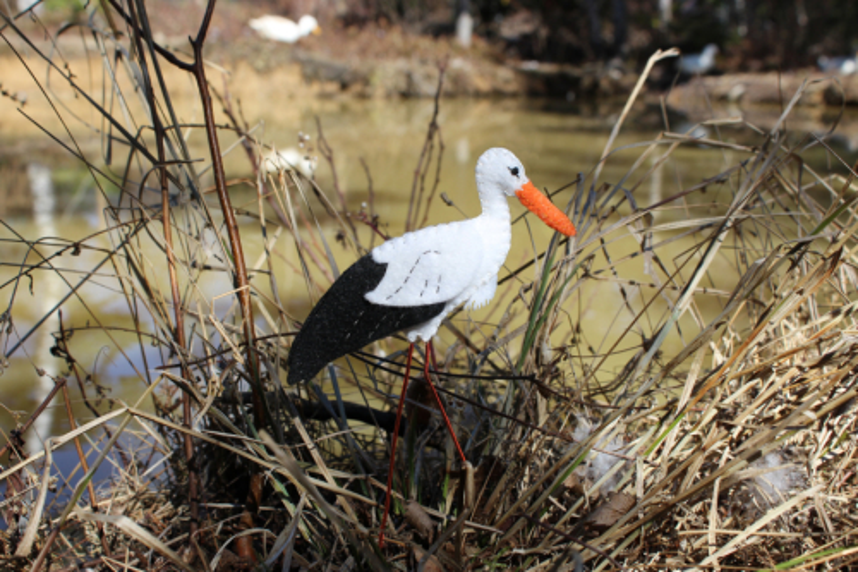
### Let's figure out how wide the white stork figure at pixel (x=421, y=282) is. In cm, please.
Approx. 13.5 cm

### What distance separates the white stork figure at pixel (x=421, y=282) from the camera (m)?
Approx. 0.361 m

